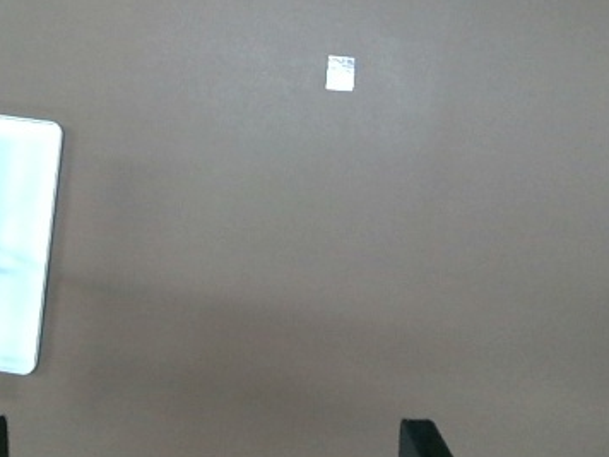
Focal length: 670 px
(1) Depth of the white tray at (5, 240) from the viewer? No need to be exact.
Solution: 603 mm
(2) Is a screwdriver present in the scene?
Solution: No, there is none.
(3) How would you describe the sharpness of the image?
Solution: The image is somewhat soft and grainy, with little fine detail.
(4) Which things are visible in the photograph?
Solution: A white object with rounded corners, a small whitish square and parts of dark gripper fingers are visible against a brownish-grey surface.
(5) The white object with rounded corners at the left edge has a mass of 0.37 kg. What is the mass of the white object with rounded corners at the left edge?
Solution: Its mass is 0.37 kg.
